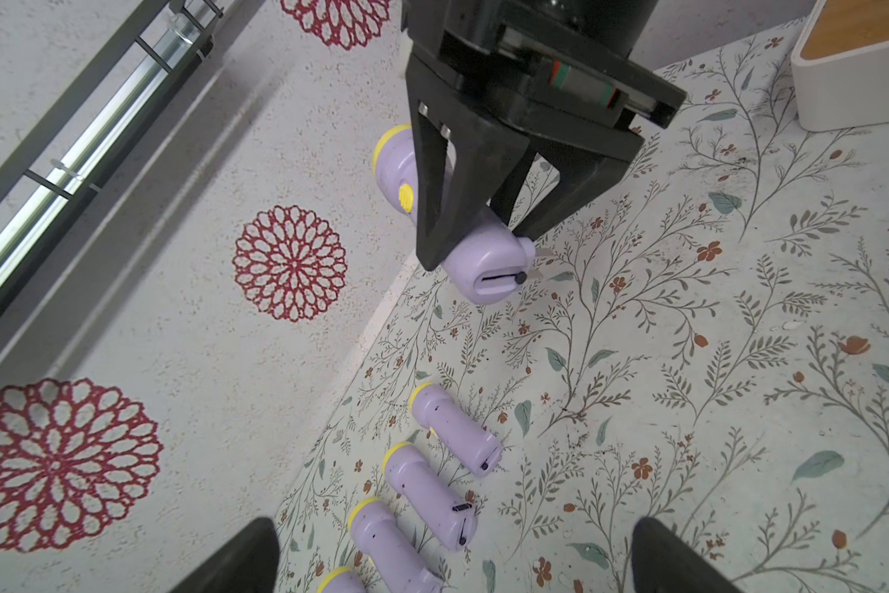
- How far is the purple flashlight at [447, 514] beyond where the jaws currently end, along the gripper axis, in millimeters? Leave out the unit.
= 158
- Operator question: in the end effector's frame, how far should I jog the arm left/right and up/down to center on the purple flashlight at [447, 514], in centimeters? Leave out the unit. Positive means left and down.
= (+1.2, +19.7)
